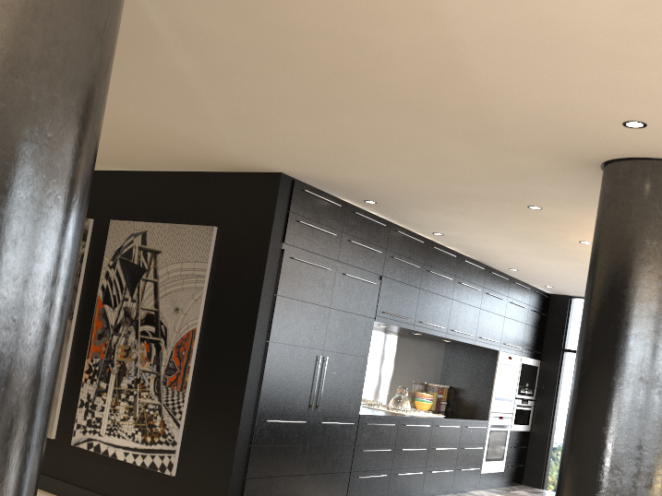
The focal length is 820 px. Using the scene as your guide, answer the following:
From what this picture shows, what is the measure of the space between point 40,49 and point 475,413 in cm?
879

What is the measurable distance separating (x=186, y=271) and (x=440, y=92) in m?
3.06

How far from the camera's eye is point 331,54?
3.44 metres

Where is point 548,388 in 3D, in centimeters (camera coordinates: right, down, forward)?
(280, 181, 1040)

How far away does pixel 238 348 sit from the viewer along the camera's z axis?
5.79 m

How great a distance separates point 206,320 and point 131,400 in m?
0.92

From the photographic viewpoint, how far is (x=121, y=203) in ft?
22.2

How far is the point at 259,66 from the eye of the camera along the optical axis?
12.3 feet

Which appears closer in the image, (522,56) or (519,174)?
(522,56)

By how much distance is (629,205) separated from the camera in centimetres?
414

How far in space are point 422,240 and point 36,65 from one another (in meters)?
6.64

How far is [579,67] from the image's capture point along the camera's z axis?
315 cm

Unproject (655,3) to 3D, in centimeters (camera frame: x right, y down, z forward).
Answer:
(99, -75, 257)

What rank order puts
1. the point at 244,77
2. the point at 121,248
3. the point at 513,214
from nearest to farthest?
the point at 244,77 < the point at 513,214 < the point at 121,248

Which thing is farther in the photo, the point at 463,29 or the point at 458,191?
the point at 458,191

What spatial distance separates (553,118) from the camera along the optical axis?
3778 millimetres

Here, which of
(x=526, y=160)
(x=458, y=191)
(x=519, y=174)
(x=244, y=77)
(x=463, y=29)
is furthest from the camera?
(x=458, y=191)

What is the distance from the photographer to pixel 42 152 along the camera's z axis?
1131mm

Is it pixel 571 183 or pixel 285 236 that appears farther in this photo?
pixel 285 236

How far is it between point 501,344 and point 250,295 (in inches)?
176

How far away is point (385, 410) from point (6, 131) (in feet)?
23.4

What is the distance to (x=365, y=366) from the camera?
22.8 ft

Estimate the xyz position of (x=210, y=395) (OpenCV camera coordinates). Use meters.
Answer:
(-0.87, 1.07, 5.84)
